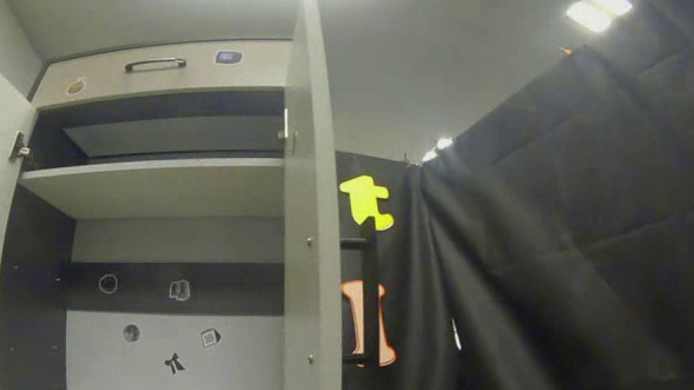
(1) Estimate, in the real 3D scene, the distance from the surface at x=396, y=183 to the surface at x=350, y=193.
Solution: ~0.22 m
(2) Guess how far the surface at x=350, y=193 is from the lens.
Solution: ~1.42 m
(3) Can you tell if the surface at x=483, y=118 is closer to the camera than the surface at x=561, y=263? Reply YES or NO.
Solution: NO
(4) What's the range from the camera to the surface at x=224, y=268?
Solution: ~0.74 m
